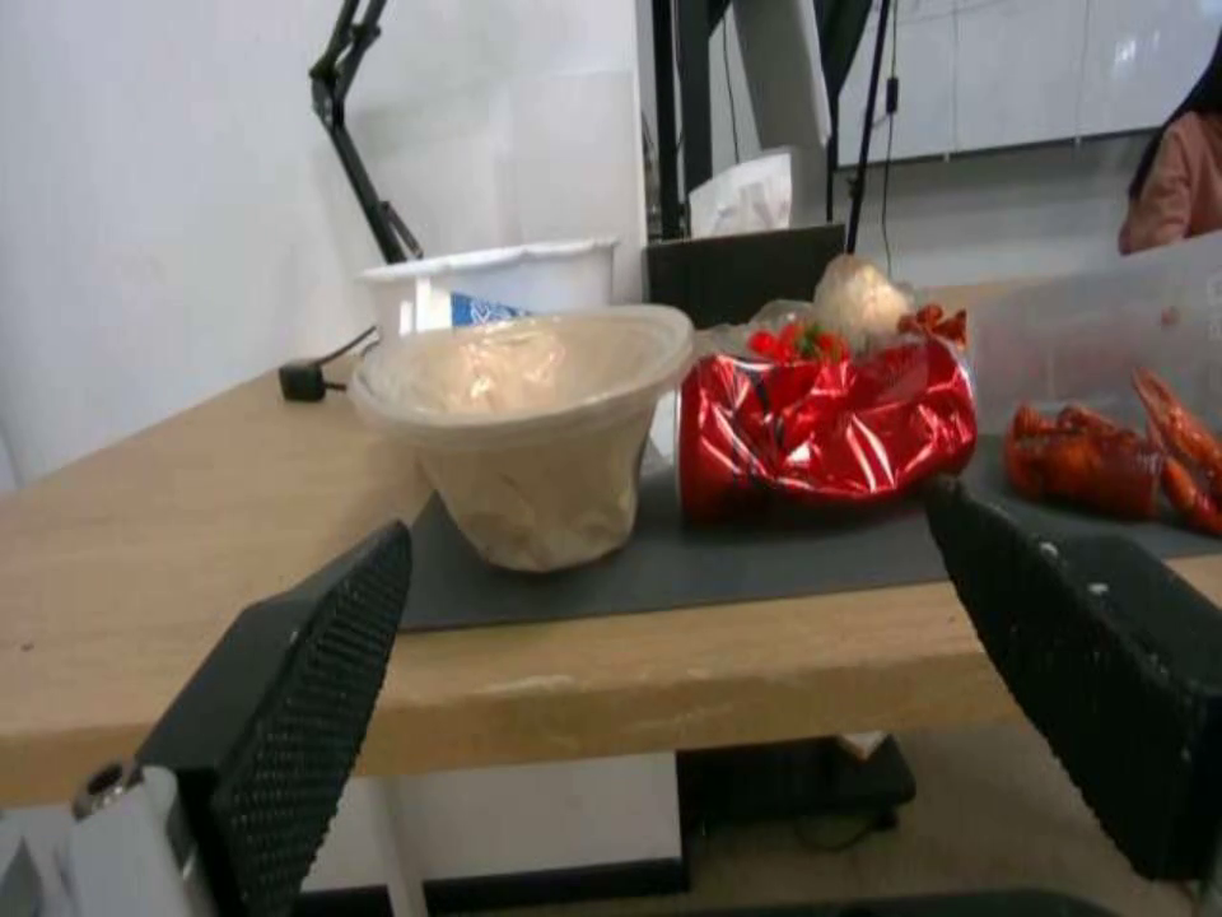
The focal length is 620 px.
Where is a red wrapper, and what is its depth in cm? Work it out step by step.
Location: (821, 434)
Edge pixels: (678, 440), (973, 414)
Size in the image = sqrt((973 - 678)**2 + (440 - 414)**2) = 296 px
Physical size ~ 12.3 cm
Depth = focal length * physical size / size in the image = 620 * 12.3 / 296 = 25.8 cm
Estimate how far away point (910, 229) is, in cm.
280.1
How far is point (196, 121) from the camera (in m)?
0.759
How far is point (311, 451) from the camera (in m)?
0.452
